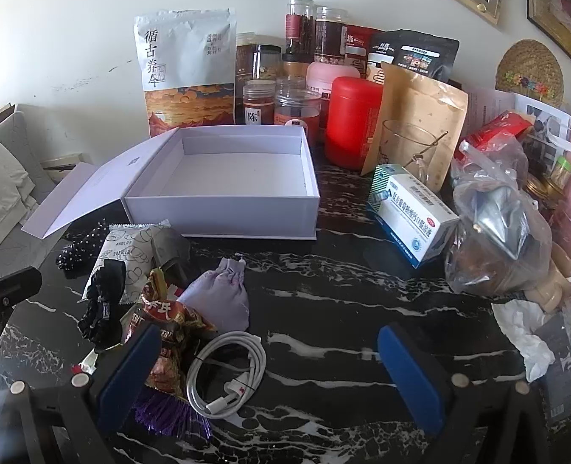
the spot at [252, 210] depth: 28 cm
estimated depth of the spot at [249, 348]: 19 cm
depth reading for the spot at [471, 300]: 25 cm
